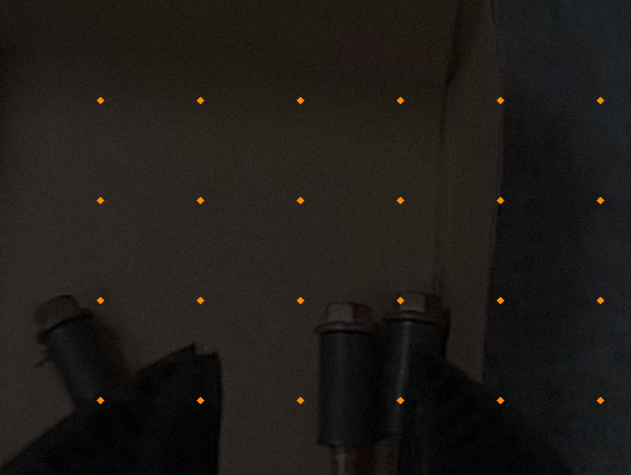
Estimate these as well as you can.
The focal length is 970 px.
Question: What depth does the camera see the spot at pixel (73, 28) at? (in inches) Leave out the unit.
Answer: 12.4

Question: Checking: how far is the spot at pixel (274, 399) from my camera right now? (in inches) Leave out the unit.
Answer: 11.6

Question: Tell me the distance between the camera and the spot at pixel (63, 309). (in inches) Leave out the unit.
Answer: 11.8

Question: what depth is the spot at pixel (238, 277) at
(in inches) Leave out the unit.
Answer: 12.0

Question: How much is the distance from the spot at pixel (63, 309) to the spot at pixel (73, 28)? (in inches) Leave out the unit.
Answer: 3.6

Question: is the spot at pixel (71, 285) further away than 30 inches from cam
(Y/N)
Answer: N

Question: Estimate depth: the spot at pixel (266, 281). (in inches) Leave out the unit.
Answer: 11.9

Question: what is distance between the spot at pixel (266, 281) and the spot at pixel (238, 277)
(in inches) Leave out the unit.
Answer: 0.4

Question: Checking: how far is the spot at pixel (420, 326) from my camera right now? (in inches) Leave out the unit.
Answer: 11.2

